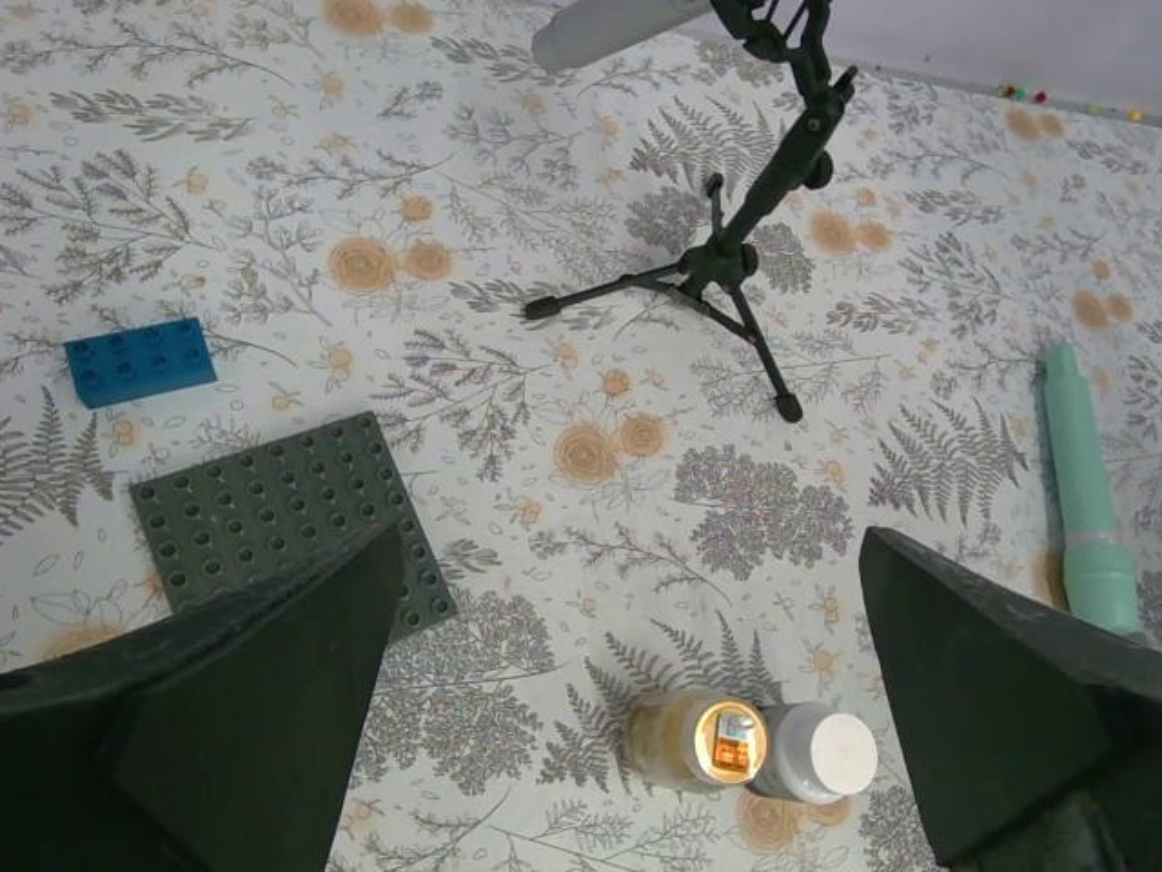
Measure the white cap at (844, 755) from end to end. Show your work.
True size ≈ 3.7 cm
Edges: (844, 714), (844, 794)
Size in pixels = 794 - 714 = 80 px
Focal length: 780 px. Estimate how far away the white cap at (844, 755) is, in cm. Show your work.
Depth = focal length · true size / size in pixels = 780 · 3.7 / 80 = 36.1 cm
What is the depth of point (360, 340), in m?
0.468
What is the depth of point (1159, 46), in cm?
76.0
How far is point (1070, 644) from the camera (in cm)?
8.9
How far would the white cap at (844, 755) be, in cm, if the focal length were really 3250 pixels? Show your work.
Depth = focal length · true size / size in pixels = 3250 · 3.7 / 80 = 150.3 cm
